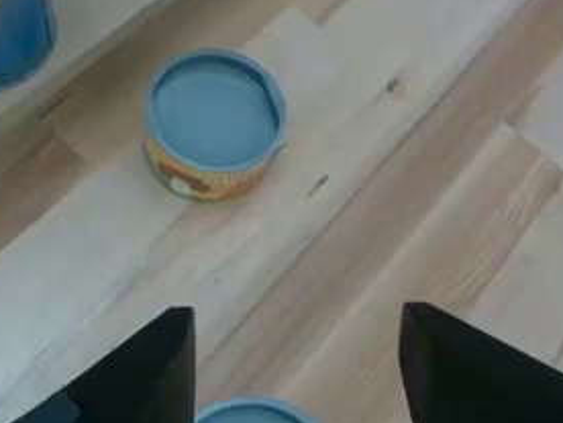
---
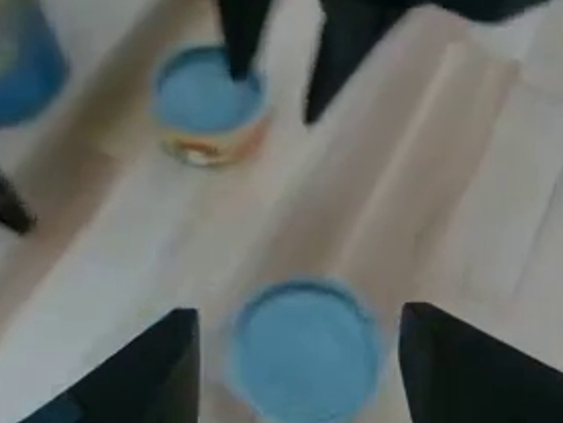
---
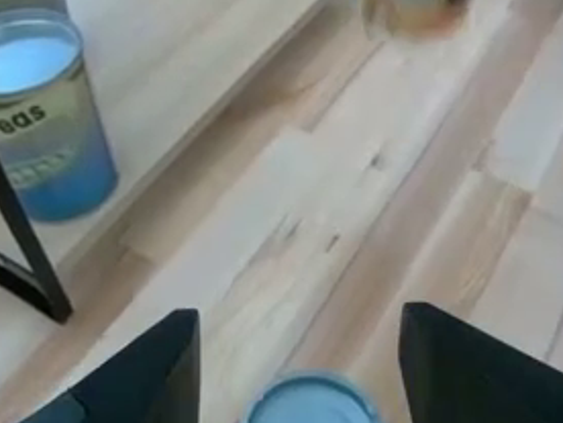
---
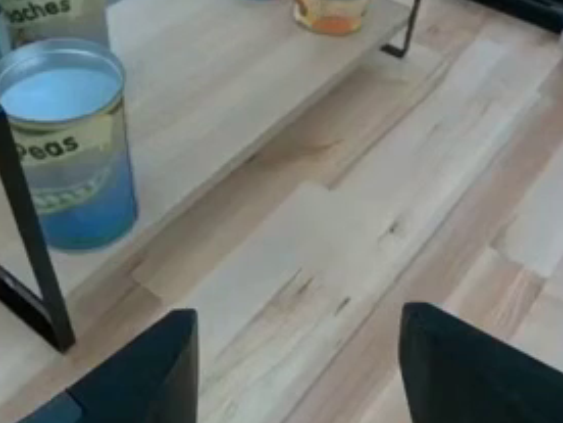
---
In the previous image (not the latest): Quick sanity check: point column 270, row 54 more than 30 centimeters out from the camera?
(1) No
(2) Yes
2
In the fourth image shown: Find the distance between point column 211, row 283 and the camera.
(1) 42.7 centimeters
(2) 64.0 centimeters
1
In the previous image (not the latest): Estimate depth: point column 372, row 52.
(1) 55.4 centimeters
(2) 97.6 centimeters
1
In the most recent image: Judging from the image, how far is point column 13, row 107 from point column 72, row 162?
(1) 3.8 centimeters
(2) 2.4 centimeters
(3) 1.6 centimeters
1
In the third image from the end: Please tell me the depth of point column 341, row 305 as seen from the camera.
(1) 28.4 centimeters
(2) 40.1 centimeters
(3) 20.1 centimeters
1
